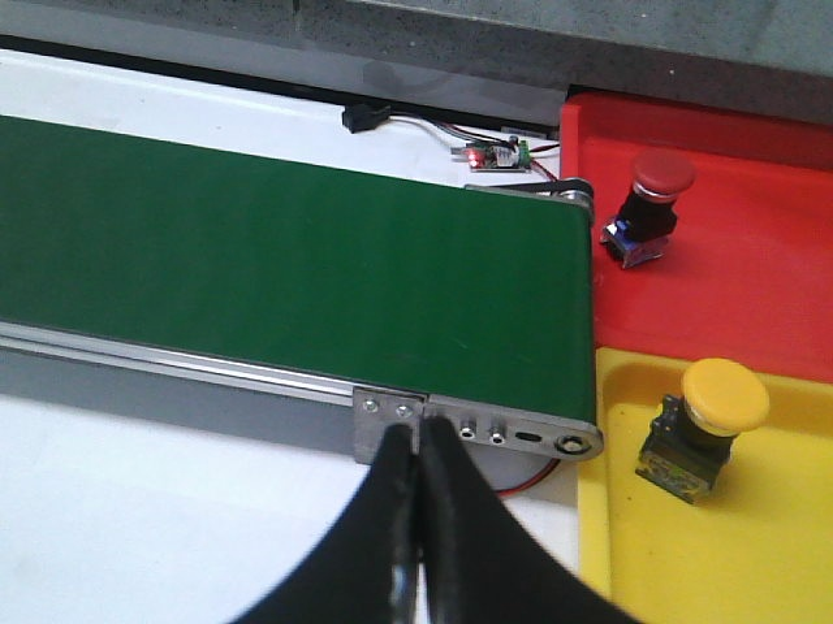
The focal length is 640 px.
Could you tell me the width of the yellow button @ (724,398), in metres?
0.037 metres.

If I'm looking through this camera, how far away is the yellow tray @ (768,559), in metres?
0.315 metres.

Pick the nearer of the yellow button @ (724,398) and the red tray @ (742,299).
The yellow button.

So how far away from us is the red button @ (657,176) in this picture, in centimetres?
38.7 centimetres.

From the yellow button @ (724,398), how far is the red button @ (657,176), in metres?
0.155 metres.

